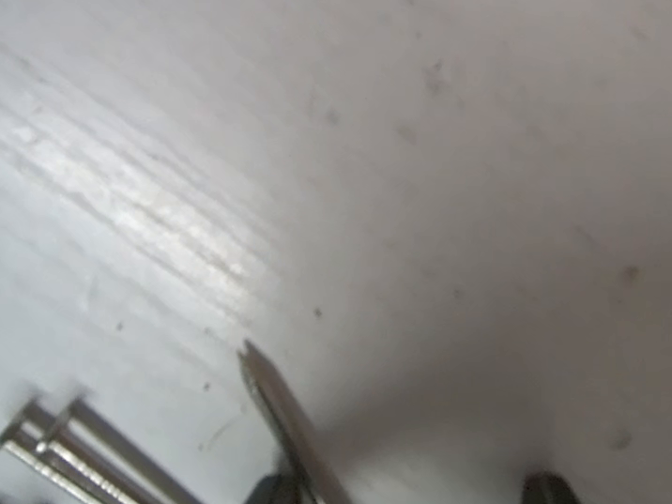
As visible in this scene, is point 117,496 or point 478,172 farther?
point 117,496

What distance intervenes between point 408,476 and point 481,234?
37 mm

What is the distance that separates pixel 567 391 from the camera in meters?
0.090

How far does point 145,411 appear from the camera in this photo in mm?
99

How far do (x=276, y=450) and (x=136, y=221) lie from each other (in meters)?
0.037

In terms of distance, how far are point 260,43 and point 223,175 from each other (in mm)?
17

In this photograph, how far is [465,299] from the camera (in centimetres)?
8.6

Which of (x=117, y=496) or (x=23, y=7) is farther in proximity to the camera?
(x=117, y=496)

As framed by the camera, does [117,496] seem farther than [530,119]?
Yes

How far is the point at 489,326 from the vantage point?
0.285ft

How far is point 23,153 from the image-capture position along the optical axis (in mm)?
85

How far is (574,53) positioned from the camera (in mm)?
71

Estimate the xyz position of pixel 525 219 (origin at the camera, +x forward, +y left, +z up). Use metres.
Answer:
(0.080, -0.025, 0.004)

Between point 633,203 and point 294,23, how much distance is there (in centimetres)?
4.8

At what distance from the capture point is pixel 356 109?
0.253 feet

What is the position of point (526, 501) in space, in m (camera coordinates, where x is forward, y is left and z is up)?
(0.097, -0.029, -0.034)

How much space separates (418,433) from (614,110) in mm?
51

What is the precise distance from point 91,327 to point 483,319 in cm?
5.4

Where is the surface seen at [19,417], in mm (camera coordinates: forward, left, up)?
(102, 45, -21)

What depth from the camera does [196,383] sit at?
96 mm

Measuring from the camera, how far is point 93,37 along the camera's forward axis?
78 mm
